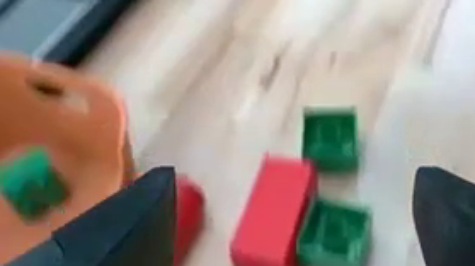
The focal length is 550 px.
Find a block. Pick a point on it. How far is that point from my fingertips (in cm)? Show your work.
Where the fingertips would meet: at (297, 199), depth ≈ 11.0 cm
Block: at (285, 185), depth ≈ 29.4 cm
Ahead = object depth - fingertip depth = 29.4 - 11.0 = 18.4 cm
Right of the fingertips ≈ 1.0 cm
Down from the fingertips ≈ 2.5 cm
Distance = sqrt(ahead^2 + right^2 + down^2) = sqrt(18.4^2 + 1.0^2 + 2.5^2) = 18.6 cm
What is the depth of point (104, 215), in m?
0.083
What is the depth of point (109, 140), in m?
0.314
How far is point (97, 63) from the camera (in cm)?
43.0
